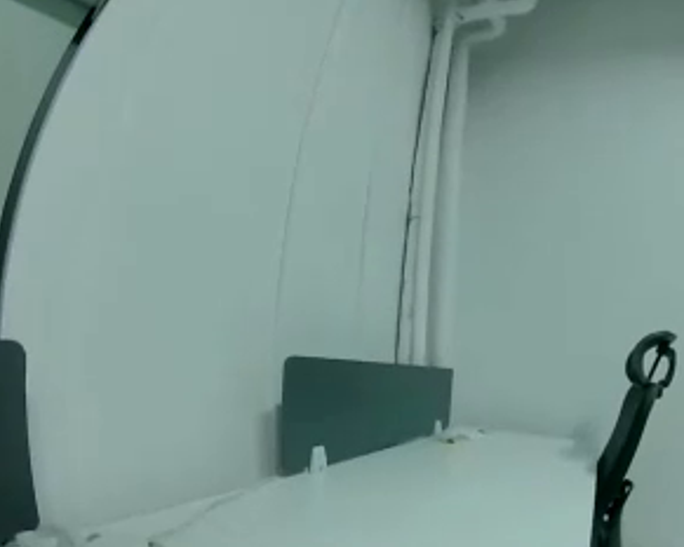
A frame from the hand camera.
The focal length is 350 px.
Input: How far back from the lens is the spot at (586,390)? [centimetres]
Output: Close to 110.1 cm.
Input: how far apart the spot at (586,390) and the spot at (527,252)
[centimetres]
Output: Roughly 64.6 cm.
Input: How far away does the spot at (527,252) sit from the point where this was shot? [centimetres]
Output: About 139.9 cm.
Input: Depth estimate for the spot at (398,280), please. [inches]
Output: Approximately 50.1 in.
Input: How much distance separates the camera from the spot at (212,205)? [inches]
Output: Depth: 29.2 in.
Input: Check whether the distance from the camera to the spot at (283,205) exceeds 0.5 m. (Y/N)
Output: Y.
